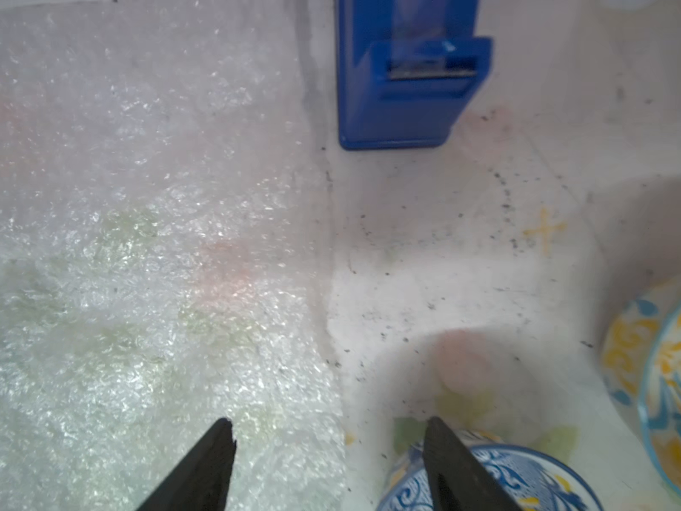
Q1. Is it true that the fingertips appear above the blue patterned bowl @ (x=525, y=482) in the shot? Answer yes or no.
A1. Yes.

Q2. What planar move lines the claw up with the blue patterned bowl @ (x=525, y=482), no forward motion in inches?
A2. Right by 3.8 inches, down by 2.5 inches.

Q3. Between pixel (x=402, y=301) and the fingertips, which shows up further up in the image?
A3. Pixel (x=402, y=301).

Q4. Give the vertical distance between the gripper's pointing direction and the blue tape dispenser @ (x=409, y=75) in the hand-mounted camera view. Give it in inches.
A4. Up by 3.8 inches.

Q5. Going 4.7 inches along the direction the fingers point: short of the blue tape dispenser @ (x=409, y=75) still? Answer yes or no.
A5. No.

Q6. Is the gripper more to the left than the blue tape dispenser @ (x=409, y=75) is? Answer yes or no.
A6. Yes.

